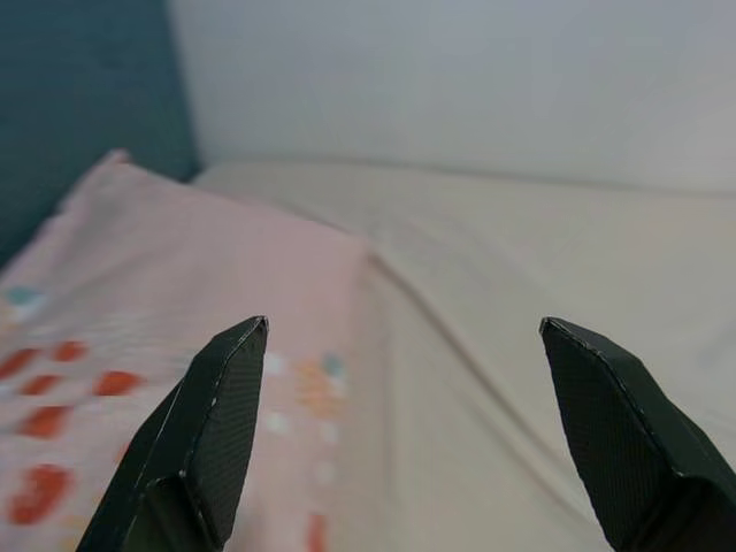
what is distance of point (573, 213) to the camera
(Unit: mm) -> 883 mm from the camera.
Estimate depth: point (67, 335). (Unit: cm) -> It's about 40.1 cm away.
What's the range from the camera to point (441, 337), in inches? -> It's roughly 24.4 in from the lens.
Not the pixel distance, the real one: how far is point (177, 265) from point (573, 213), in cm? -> It's about 71.1 cm.
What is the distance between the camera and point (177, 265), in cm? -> About 50.9 cm.
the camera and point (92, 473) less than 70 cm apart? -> yes
